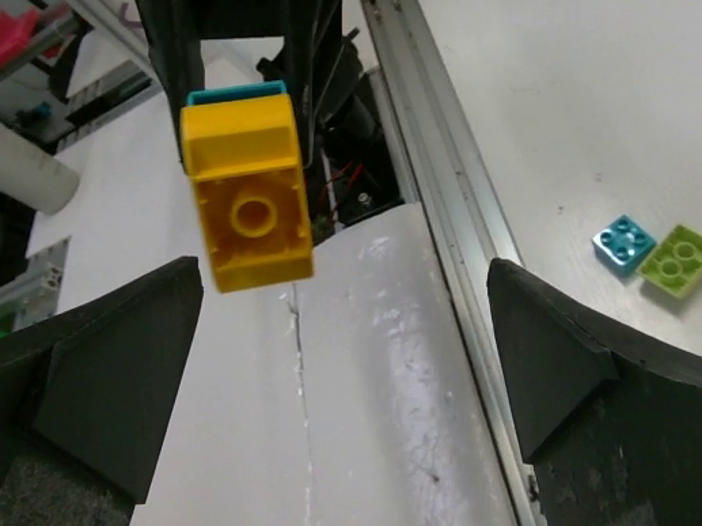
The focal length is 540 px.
Query: The small blue brick at <625, 243> would fall on which page of a book spread, right or left, if the image is printed as-is? Answer in JSON.
Result: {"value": "right"}
Query: Would a sideways shift to the camera's left take the gripper away from or toward the light green brick at <679, 257>? Answer in JSON.
Result: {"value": "away from"}
